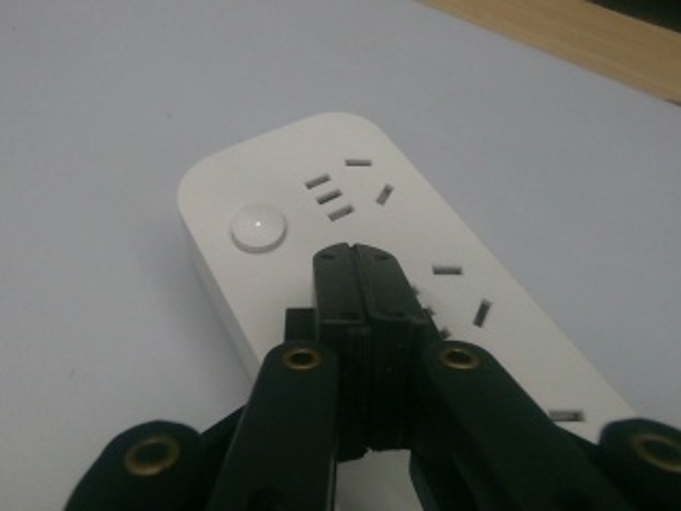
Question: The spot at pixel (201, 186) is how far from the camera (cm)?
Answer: 13 centimetres

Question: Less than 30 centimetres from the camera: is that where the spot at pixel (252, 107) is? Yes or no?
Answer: yes

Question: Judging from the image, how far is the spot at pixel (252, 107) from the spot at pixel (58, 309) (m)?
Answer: 0.11 metres

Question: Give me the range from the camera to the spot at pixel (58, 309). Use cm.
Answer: 14 centimetres

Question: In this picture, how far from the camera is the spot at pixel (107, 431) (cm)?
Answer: 12 centimetres

